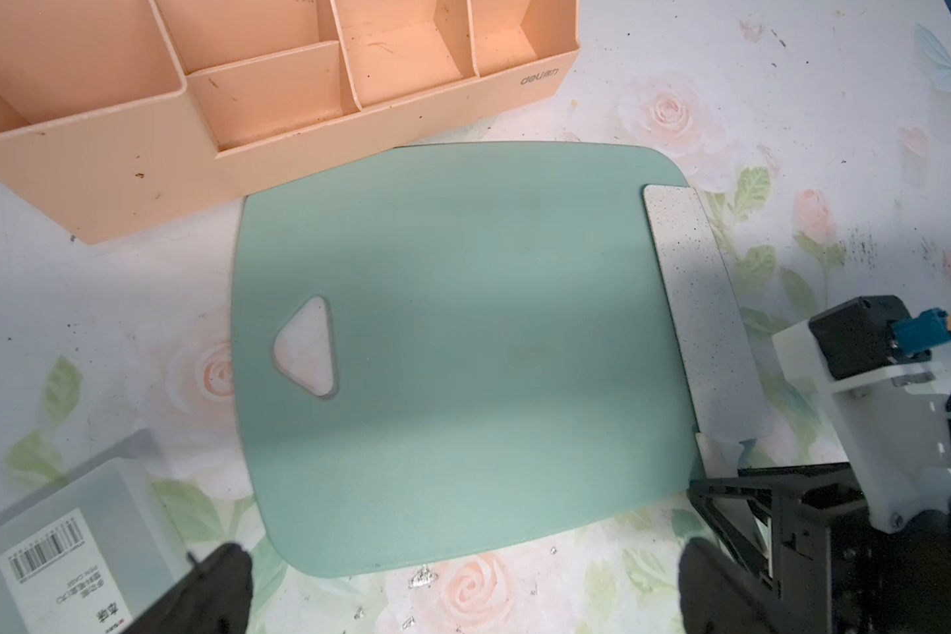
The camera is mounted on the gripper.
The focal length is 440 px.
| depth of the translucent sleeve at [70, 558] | 8 inches. |
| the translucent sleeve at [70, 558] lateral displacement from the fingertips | Left by 7 inches. |
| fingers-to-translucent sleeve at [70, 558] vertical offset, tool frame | Down by 4 inches. |
